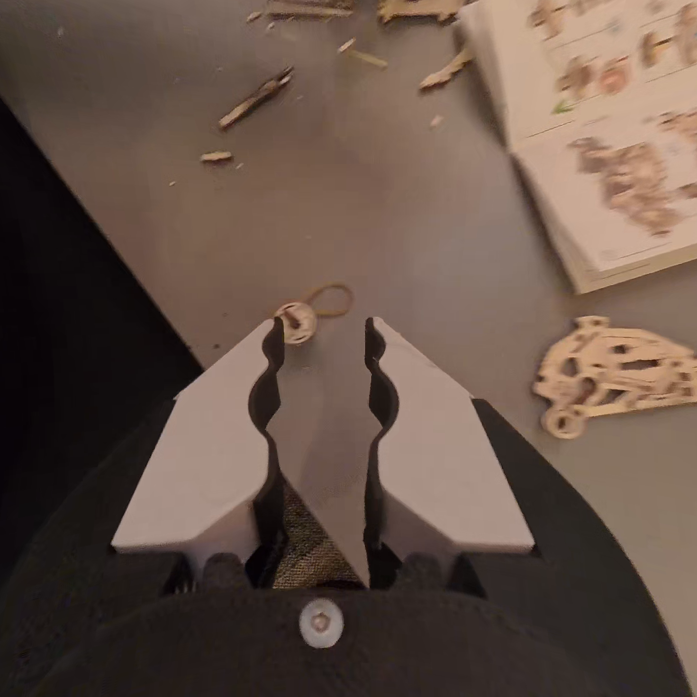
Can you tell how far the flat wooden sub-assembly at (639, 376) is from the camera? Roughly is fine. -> 192 mm.
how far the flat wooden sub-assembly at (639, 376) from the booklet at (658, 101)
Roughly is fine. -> 146 mm.
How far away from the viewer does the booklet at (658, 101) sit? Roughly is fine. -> 214 mm.
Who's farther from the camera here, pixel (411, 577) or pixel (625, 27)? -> Pixel (625, 27).
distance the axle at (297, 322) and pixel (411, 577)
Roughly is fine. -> 147 mm.
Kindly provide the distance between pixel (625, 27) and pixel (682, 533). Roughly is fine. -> 247 mm.
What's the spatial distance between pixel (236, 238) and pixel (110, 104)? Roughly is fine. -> 132 mm.
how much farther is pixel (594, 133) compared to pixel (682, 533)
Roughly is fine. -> 29 mm.
